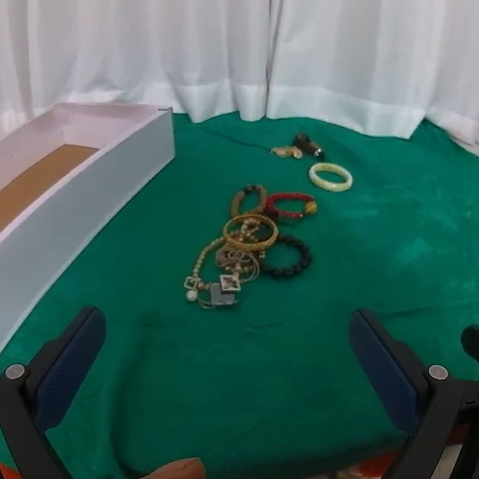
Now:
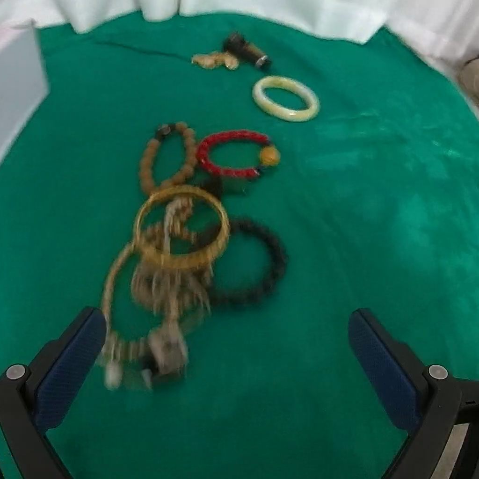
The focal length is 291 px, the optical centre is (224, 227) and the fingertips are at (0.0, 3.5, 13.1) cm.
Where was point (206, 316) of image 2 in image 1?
[255, 275]
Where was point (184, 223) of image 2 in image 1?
[252, 234]
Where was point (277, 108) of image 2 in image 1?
[323, 182]
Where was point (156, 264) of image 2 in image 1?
[233, 245]
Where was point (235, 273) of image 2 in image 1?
[277, 260]
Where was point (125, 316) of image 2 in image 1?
[208, 270]
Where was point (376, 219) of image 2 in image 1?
[381, 249]
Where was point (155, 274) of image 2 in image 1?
[231, 251]
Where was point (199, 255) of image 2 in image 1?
[257, 244]
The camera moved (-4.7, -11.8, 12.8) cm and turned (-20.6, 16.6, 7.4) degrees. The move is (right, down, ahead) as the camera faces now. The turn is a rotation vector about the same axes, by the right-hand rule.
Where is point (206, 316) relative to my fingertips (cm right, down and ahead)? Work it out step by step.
In image 1: (255, 275)
Lens distortion: small
Without the rotation = (255, 275) rotated by (20.6, -16.6, -7.4) degrees = (168, 170)
Disparity in y = 170 - 316 = -146 px
Pixels from centre = 170 - 227 = -57 px
Depth = (focal length * move down - pixels from centre * move ahead) / disparity = (291 * (-11.8) - (-57) * 12.8) / (-146) = (-3433.8 - (-729.6)) / (-146) = -2704.2 / (-146) = 18.5 cm
Right of the camera ~ -1.2 cm
Down from the camera ~ 5.9 cm
From the fingertips = (right, down, depth) - fingertips = (-1.2, 5.9, 18.5) - (0.0, 3.5, 13.1) = (-1.2, 2.4, 5.4) cm
Between the fingers? no
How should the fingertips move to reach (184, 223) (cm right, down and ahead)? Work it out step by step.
In image 1: (252, 234)
Lens distortion: small
Without the rotation = (252, 234) rotated by (20.6, -16.6, -7.4) degrees = (159, 126)
Disparity in y = 126 - 223 = -97 px
Pixels from centre = 126 - 227 = -101 px
Depth = (focal length * move down - pixels from centre * move ahead) / disparity = (291 * (-11.8) - (-101) * 12.8) / (-97) = (-3433.8 - (-1292.8)) / (-97) = -2141 / (-97) = 22.1 cm
Right of the camera = (x - centre x) * depth / focal length = (184 - 224) * 22.1 / 291 = -3.0 cm
Down from the camera = (y - centre y) * depth / focal length = (223 - 227) * 22.1 / 291 = -0.3 cm
From the fingertips = (right, down, depth) - fingertips = (-3.0, -0.3, 22.1) - (0.0, 3.5, 13.1) = (-3.0, -3.8, 9.0) cm
Between the fingers? no
